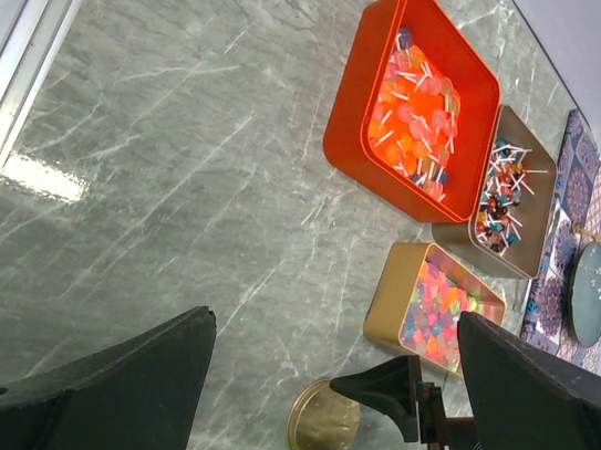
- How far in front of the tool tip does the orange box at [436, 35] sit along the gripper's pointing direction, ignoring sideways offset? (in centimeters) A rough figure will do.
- approx. 41 cm
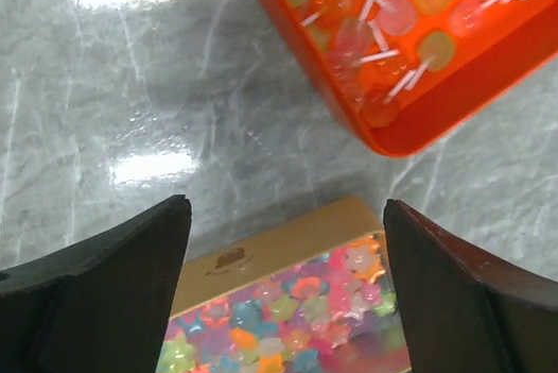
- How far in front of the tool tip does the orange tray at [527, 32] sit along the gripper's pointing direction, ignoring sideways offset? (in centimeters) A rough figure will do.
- approx. 14 cm
